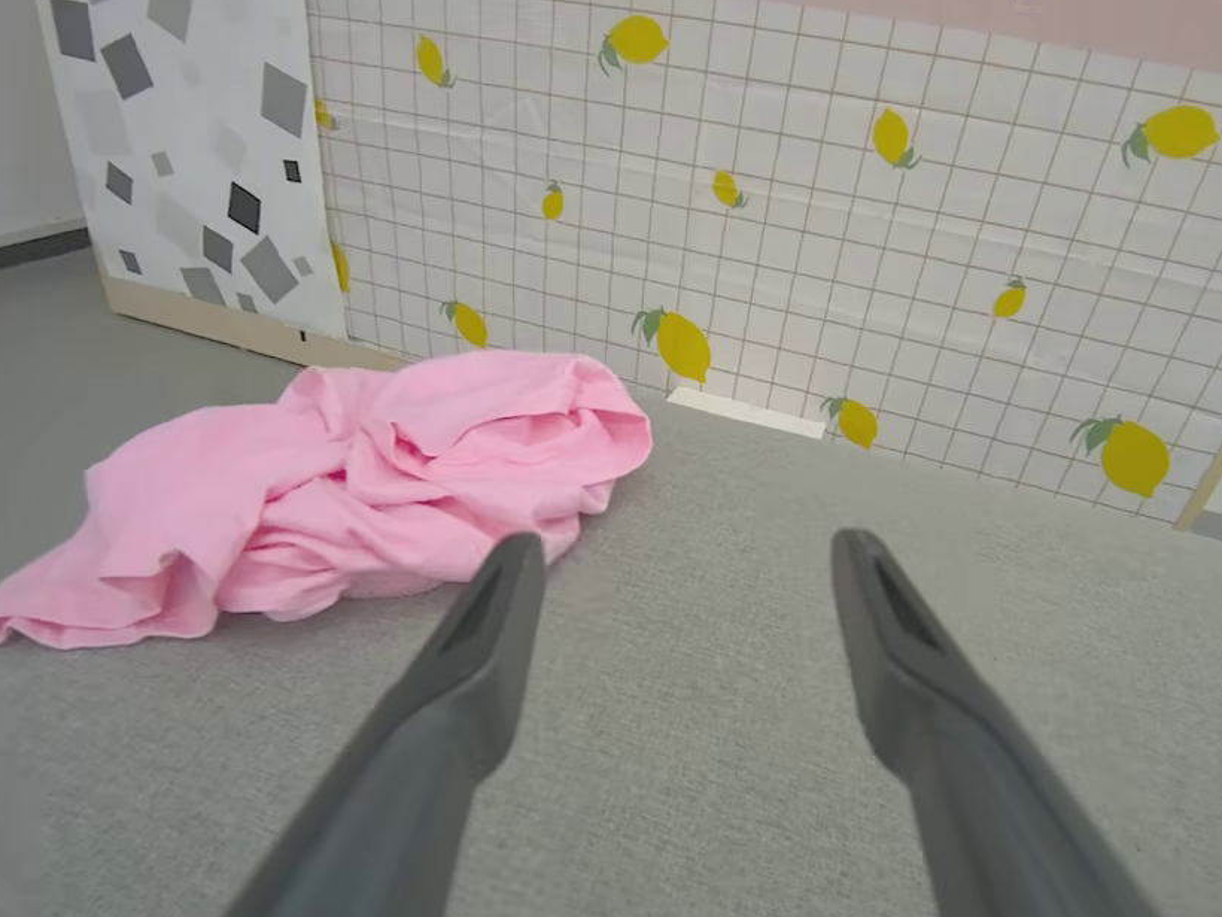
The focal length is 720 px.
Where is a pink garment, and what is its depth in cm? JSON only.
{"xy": [306, 501], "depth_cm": 27.7}
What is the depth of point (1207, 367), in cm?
80.2
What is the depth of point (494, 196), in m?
0.981
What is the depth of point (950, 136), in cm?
77.9
